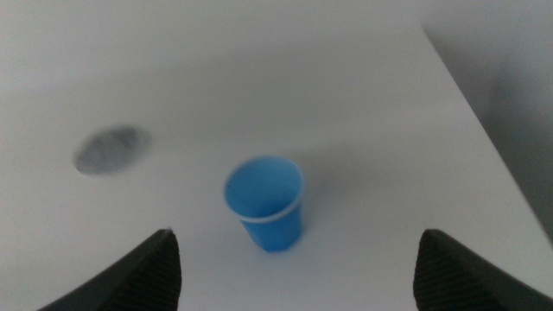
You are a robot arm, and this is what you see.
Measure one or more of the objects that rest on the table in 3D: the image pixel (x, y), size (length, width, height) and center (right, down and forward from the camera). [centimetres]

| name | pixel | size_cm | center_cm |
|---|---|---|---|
| blue plastic cup | [264, 193] | [6.7, 6.3, 7.4] | [-0.4, 5.1, 34.7] |

